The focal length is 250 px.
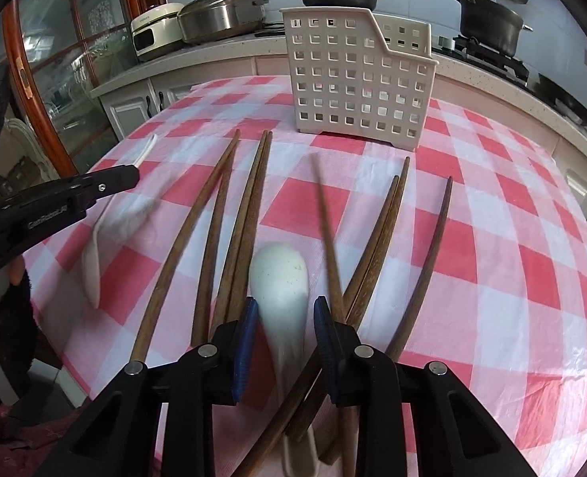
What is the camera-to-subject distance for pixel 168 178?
23.4 cm

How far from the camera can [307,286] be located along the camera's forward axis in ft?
0.438

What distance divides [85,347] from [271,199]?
0.638 feet

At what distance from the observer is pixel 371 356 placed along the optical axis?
0.244 ft

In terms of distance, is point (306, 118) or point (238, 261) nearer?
point (238, 261)

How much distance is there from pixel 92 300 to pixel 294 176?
0.682ft

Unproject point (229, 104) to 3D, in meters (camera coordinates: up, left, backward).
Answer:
(0.228, 0.106, -0.361)

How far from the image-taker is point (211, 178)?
216mm

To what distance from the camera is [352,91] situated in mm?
210

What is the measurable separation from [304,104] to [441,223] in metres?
0.182

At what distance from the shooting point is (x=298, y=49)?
0.187 metres

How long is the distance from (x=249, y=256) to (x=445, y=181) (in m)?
0.197

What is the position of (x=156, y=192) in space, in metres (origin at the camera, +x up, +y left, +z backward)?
(0.048, 0.140, -0.221)

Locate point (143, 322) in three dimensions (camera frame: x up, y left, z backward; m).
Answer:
(-0.055, 0.098, -0.133)

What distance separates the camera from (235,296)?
0.468 feet

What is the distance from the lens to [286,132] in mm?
270

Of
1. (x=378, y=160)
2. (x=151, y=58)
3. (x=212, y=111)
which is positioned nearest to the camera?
(x=378, y=160)

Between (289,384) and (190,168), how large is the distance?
0.227 m

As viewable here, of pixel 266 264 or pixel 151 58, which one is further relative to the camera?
pixel 151 58

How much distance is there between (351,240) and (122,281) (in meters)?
0.178

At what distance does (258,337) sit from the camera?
0.128 m

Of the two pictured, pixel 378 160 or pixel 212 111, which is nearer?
pixel 378 160

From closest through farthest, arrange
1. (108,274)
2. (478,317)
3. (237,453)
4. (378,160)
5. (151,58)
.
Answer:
(237,453) < (478,317) < (108,274) < (378,160) < (151,58)
